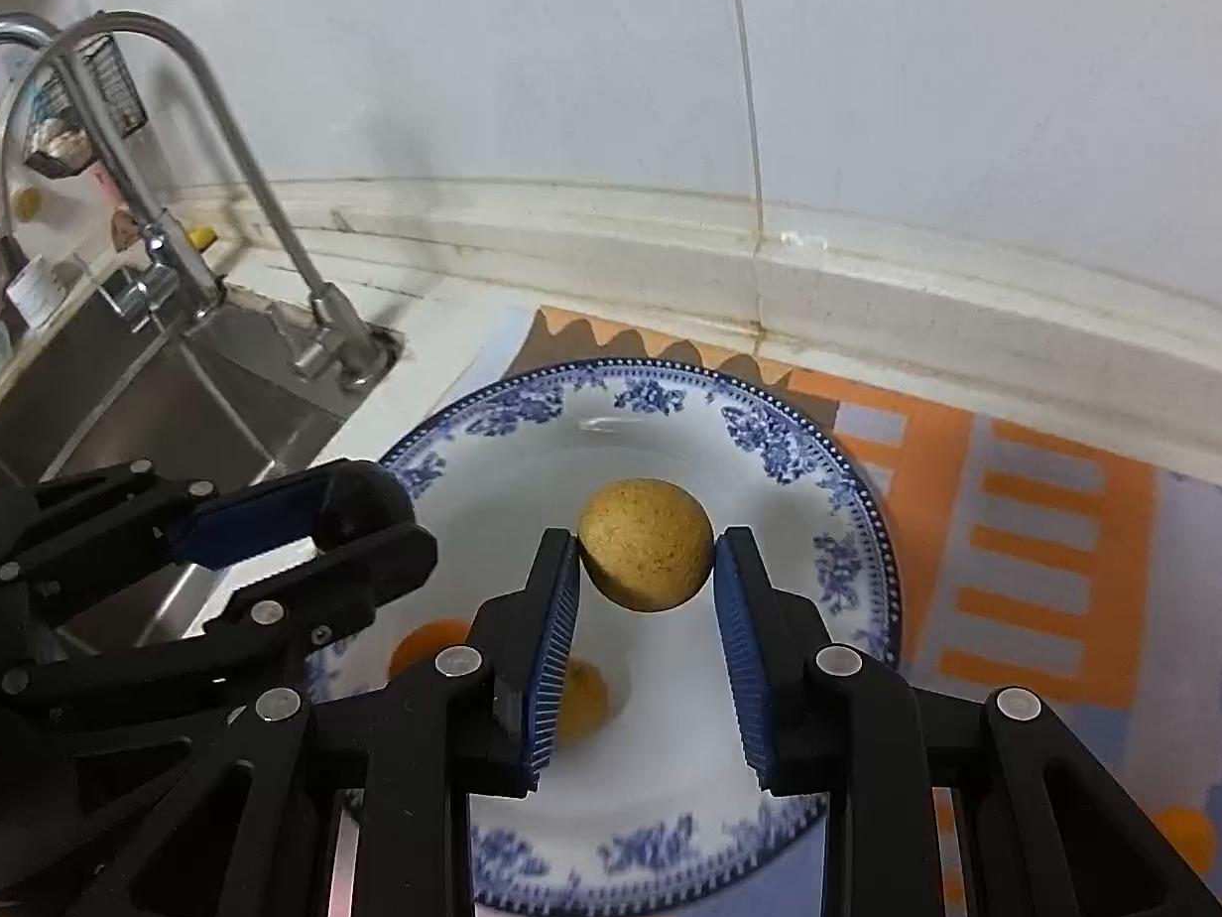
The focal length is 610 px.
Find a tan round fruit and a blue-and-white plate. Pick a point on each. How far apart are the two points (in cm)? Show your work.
Tan round fruit: pixel (645, 533), depth ≈ 11.6 cm
Blue-and-white plate: pixel (645, 816), depth ≈ 14.5 cm
Offset in the image plane ≈ 9.7 cm
Depth offset = 14.5 - 11.6 = 2.9 cm
Straight-line distance = √(offset in the image plane² + depth offset²) = √(9.7² + 2.9²) = 10.1 cm
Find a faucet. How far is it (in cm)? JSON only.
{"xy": [341, 340], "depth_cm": 31.6}
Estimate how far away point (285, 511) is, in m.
0.14
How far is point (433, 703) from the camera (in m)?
0.07
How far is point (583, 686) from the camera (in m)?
0.16
